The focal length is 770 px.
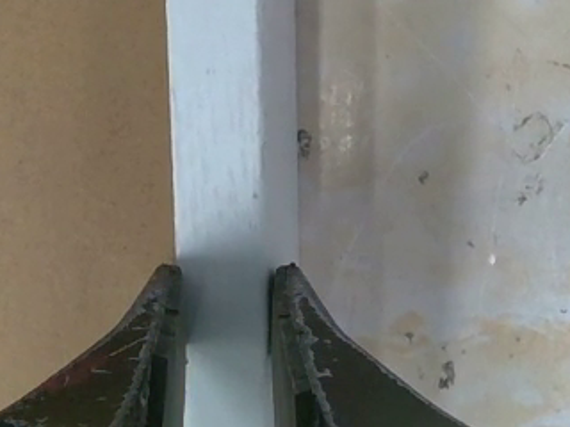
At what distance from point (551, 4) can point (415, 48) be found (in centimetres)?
2.6

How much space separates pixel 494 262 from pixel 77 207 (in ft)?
0.28

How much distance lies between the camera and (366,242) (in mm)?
161

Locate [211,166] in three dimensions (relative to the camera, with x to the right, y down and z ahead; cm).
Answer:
(-1.3, -0.9, 13.7)

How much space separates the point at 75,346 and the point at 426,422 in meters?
0.11

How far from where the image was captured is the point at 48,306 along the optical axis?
167 millimetres

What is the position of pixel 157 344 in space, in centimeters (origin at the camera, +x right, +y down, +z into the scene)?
(-1.7, 1.8, 10.4)

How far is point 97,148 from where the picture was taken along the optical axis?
15.8 centimetres

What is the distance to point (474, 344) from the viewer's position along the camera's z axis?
0.16 m

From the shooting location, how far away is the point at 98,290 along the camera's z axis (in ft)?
0.54

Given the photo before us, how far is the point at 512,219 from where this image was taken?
153 millimetres

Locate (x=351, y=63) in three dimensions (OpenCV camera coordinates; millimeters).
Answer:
(13, -30, 154)

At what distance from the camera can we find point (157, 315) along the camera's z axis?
115 millimetres

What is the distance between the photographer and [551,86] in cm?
14.6

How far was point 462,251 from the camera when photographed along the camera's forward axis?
15.7 centimetres

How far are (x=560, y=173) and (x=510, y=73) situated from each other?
0.02 m

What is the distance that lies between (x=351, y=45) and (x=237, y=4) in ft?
0.10

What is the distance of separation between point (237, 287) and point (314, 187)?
0.03m
